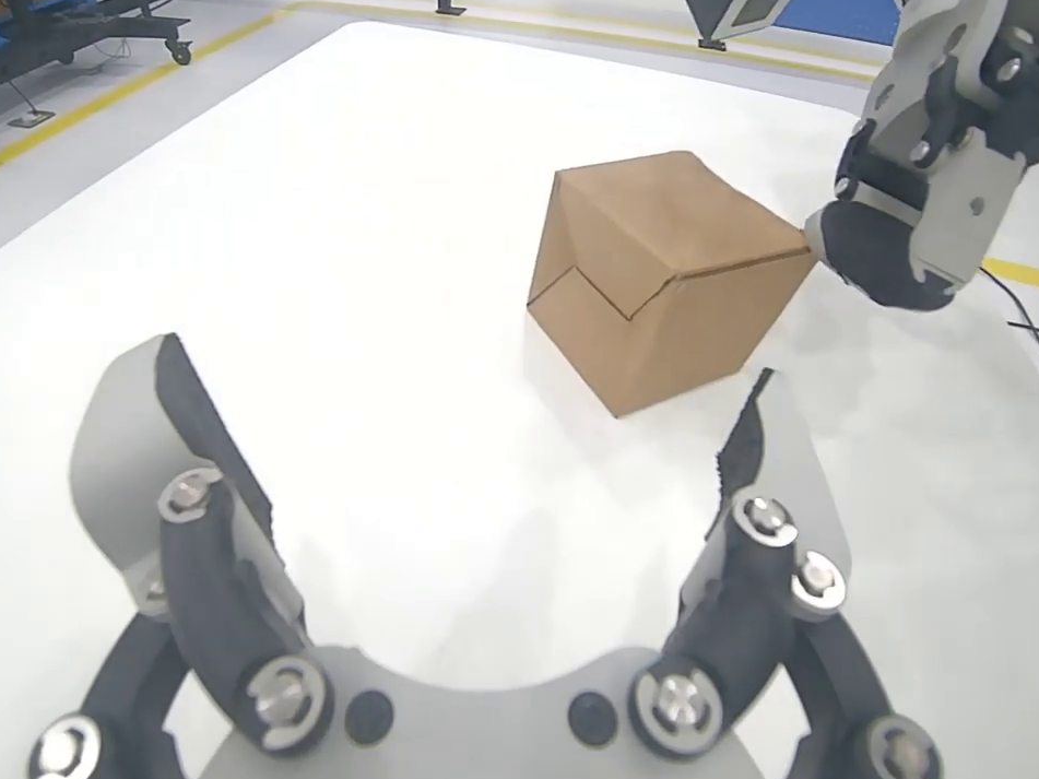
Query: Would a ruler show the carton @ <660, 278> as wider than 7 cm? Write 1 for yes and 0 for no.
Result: 1
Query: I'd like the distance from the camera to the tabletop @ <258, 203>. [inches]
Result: 13.1 in
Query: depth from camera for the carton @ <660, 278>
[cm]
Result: 19.2 cm
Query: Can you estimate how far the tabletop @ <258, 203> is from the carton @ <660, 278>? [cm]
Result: 26.3 cm
